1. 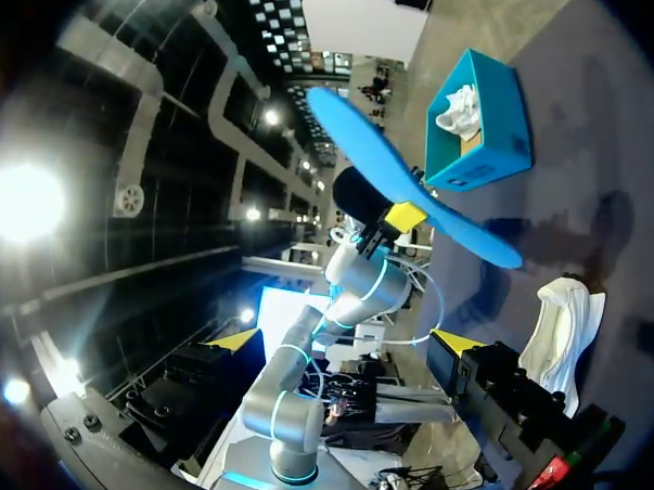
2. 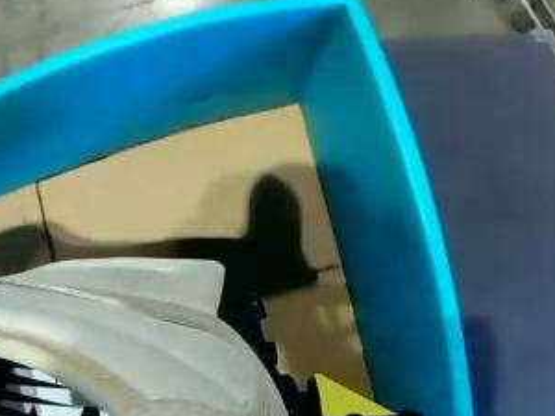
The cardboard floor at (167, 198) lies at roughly 0.27 m from the camera.
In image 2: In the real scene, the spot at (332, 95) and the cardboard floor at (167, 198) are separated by 0.14 m, point to point.
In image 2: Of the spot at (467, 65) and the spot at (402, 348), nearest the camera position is the spot at (402, 348).
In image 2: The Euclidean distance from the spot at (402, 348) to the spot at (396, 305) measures 0.03 m.
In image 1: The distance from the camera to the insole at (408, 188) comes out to 0.16 m.
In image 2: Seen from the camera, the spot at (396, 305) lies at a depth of 0.20 m.
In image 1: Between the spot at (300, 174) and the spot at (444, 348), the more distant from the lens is the spot at (300, 174).
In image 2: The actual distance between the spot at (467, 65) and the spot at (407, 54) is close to 0.06 m.
